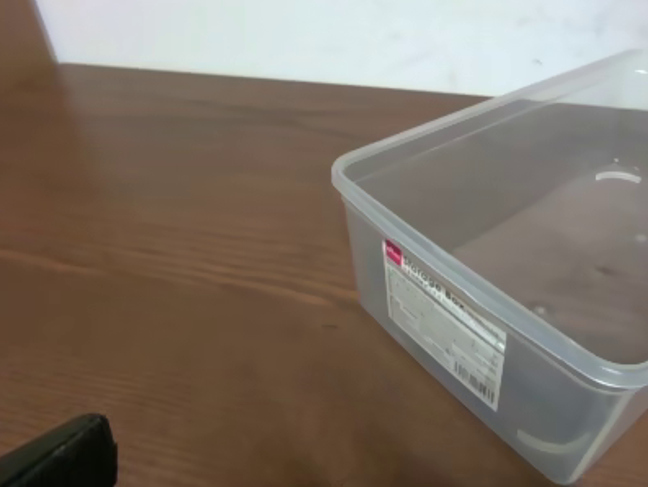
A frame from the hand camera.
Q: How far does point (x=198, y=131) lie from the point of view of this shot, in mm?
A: Around 547 mm.
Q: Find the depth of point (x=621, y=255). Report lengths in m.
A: Around 0.35 m.
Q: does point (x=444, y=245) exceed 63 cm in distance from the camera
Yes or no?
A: No.
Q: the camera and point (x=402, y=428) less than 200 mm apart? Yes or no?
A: No.
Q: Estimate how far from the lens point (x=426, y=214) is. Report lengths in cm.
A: Around 34 cm.
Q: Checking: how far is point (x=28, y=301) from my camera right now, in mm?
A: Around 367 mm.
